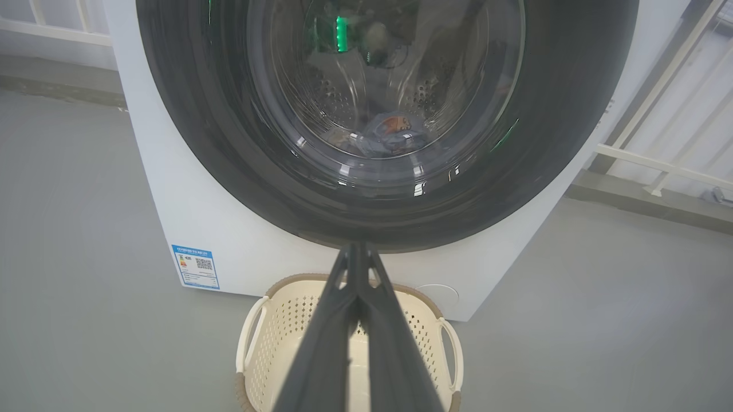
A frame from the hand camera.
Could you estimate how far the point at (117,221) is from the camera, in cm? 64.6 centimetres.
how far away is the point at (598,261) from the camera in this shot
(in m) 0.949 metres.
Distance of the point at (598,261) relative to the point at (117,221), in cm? 144.5 centimetres.
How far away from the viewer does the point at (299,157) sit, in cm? 36.9 centimetres.
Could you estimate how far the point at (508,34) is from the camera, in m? 0.296 metres.
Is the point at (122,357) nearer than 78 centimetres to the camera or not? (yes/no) Yes.
